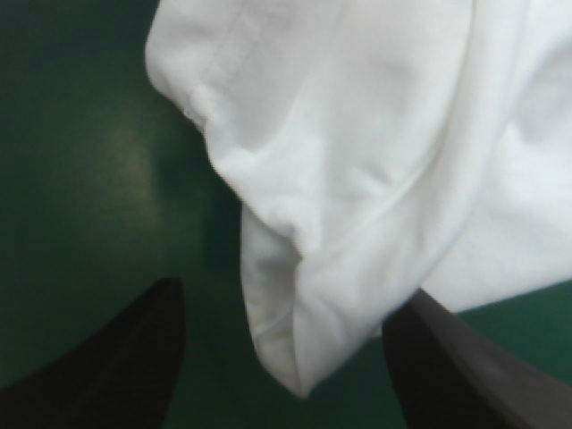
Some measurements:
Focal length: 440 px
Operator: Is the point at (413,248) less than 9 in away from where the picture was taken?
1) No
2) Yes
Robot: 2
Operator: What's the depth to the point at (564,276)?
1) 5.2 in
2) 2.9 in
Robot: 1
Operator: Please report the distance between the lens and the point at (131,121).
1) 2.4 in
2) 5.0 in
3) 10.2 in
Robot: 2
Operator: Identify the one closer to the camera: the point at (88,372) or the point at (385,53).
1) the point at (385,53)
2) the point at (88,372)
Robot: 2
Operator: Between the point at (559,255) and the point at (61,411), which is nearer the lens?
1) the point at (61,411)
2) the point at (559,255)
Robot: 1
